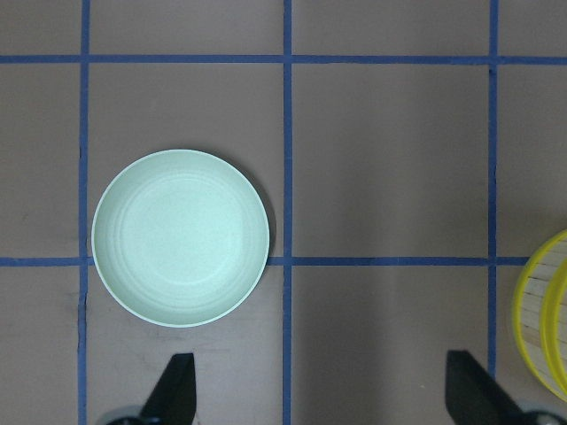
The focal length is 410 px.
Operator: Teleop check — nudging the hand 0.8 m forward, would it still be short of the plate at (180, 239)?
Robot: no
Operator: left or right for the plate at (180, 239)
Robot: left
